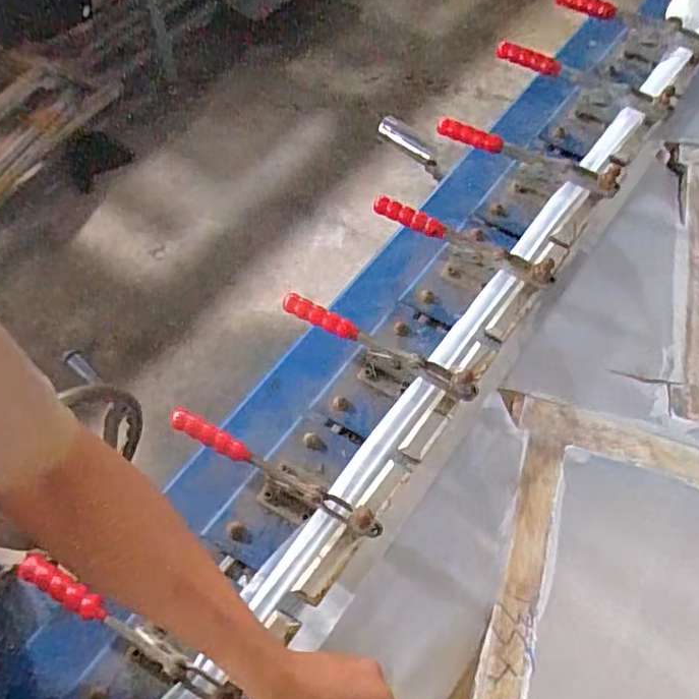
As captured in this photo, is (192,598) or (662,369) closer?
(192,598)

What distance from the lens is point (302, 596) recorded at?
49.8 cm

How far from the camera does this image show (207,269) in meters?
1.473

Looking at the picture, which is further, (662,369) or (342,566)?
(662,369)

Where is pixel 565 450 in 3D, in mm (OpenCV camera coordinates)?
(218, 102, 589)

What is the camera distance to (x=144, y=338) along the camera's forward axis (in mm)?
1432

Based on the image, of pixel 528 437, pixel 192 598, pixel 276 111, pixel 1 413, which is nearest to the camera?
pixel 1 413

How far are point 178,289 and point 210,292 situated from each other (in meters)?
0.093

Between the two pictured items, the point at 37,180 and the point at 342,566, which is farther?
the point at 37,180

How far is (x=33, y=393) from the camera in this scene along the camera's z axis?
0.330 meters

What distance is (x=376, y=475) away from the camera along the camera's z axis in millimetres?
544

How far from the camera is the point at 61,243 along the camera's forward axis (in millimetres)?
1598

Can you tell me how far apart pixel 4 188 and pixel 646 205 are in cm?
146.8

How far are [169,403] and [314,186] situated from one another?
2.382ft

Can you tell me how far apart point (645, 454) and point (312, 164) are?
1.267m

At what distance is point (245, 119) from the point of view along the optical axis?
5.405 feet

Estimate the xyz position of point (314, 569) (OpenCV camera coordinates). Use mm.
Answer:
(-31, 193, 506)

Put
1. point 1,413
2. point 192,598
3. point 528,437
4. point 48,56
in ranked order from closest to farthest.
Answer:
point 1,413, point 192,598, point 528,437, point 48,56

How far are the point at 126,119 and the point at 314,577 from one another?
1.519m

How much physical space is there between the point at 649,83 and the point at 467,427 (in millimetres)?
595

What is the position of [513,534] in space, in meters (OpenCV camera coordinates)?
(0.153, 0.173, 0.545)

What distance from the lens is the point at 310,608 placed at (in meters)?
0.496

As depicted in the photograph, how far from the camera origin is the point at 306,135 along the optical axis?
164.8 centimetres
